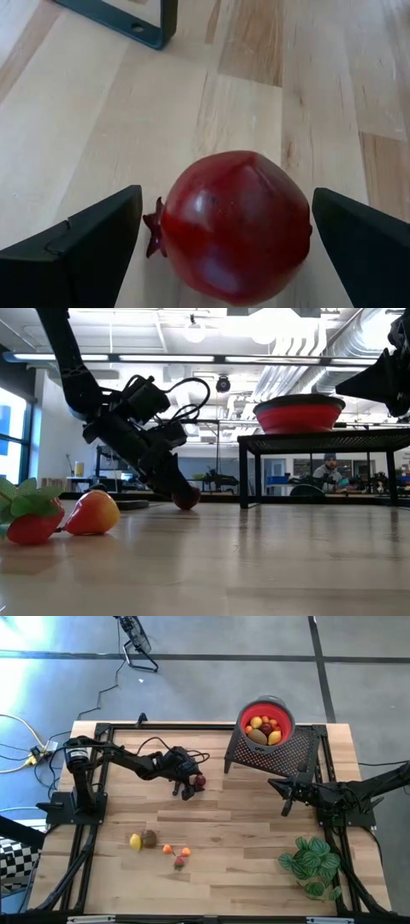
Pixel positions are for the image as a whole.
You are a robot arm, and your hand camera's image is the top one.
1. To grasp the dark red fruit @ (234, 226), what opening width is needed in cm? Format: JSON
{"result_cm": 4.5}
